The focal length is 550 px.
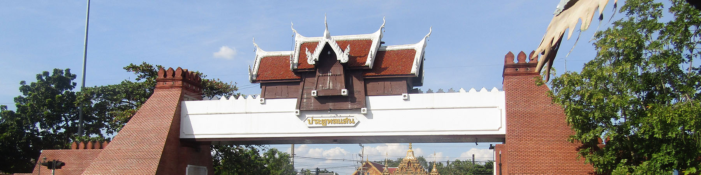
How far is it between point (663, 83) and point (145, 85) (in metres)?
22.2

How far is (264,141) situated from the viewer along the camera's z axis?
19062mm

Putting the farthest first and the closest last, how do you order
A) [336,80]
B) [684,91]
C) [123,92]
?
[123,92], [336,80], [684,91]

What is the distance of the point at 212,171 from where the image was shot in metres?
22.4

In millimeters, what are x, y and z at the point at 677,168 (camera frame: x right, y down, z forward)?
(7685, 1918, 12898)

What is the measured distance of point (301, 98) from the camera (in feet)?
60.3

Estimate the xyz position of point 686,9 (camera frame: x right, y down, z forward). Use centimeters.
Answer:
(729, -169, 1189)

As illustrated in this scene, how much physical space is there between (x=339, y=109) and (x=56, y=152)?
1120 cm

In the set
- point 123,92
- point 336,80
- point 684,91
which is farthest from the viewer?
point 123,92

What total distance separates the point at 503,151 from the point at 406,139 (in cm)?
312

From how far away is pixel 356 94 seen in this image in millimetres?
18094

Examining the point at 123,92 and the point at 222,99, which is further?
the point at 123,92

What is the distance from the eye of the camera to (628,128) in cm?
1285

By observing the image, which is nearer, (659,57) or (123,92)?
(659,57)

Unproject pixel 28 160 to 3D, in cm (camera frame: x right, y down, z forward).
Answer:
(-1701, 388, 2900)

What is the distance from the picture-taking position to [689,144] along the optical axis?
41.0 ft

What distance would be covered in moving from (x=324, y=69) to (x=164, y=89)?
604cm

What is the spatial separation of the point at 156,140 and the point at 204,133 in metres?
1.59

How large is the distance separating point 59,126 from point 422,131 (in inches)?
893

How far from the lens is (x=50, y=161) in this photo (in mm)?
18359

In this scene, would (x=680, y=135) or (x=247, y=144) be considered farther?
(x=247, y=144)

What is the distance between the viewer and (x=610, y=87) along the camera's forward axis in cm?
1319

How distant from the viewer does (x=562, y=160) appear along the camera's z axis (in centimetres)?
1554
